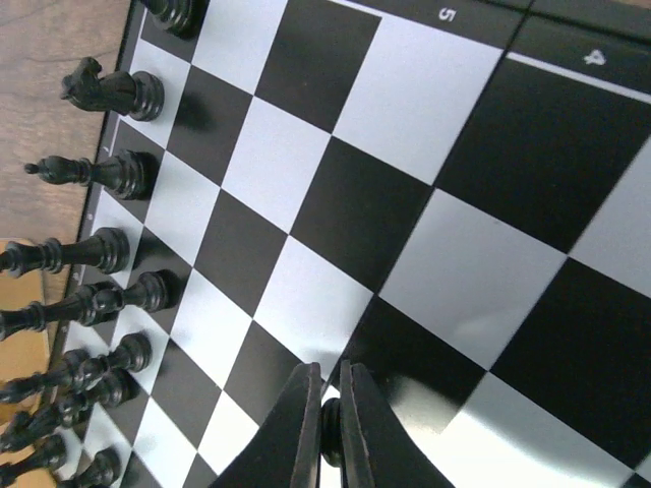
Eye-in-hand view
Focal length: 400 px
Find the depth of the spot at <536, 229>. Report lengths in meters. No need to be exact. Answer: The spot at <536, 229> sits 0.08m from the camera.
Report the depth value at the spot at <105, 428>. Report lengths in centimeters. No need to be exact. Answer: The depth of the spot at <105, 428> is 18cm.
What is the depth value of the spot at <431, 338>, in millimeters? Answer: The distance from the camera to the spot at <431, 338> is 99mm.
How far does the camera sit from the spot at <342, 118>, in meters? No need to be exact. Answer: The camera sees the spot at <342, 118> at a depth of 0.11m.
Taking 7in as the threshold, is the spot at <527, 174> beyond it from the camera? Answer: no
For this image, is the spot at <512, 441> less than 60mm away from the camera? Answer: no
